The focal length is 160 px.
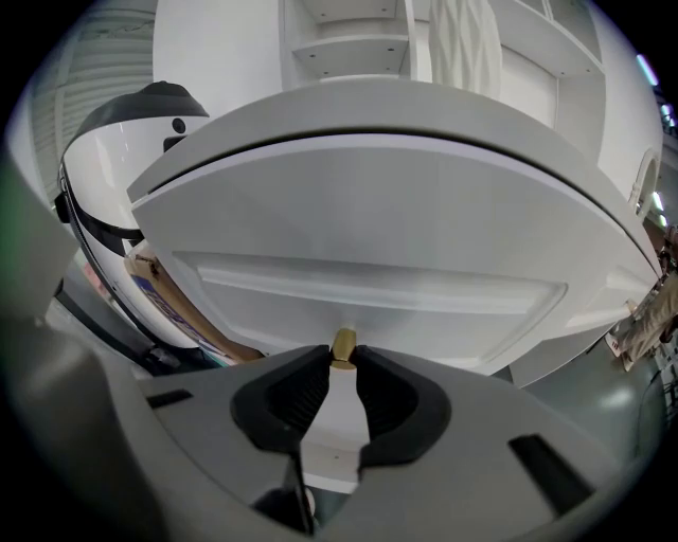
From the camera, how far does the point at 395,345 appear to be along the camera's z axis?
0.121m

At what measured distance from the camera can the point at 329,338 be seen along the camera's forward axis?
12.8 cm

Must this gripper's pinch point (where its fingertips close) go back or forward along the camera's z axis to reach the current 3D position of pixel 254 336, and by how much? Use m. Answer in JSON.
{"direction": "forward", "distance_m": 0.051}

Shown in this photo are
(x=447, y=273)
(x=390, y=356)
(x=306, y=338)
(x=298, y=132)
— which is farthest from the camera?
(x=306, y=338)

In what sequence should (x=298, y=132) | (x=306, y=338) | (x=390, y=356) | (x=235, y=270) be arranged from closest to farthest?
1. (x=298, y=132)
2. (x=390, y=356)
3. (x=235, y=270)
4. (x=306, y=338)

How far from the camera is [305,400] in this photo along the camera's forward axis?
0.236 feet

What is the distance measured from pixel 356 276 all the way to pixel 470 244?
57 mm

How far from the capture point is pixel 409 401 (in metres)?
0.054

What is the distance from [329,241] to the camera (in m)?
0.076

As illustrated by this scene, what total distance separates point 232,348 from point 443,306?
318mm

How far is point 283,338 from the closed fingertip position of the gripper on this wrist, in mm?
63

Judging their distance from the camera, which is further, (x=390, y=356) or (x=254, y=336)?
(x=254, y=336)

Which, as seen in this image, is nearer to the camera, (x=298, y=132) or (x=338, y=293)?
(x=298, y=132)

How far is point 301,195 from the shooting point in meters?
0.064

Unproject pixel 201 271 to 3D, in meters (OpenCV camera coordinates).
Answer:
(-0.123, 0.001, 0.114)

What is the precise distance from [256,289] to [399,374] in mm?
106

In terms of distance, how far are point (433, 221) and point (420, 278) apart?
0.033 m

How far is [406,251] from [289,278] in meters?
0.071

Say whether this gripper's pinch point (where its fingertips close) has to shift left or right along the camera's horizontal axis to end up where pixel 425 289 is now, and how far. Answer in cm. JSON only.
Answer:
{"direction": "right", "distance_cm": 4.6}

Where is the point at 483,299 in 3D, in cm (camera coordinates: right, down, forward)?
(7.4, 1.5, 6.8)

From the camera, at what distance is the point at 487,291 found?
6.5 centimetres

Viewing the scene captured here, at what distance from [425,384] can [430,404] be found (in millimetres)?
12

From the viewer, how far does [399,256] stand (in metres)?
0.076

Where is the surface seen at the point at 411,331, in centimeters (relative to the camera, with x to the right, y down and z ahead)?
(4.7, 4.3, 10.1)

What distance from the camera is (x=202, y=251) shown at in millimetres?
98

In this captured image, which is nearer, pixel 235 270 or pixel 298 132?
pixel 298 132

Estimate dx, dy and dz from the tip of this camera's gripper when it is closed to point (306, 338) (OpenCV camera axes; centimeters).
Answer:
(-2.5, 0.8, 2.9)
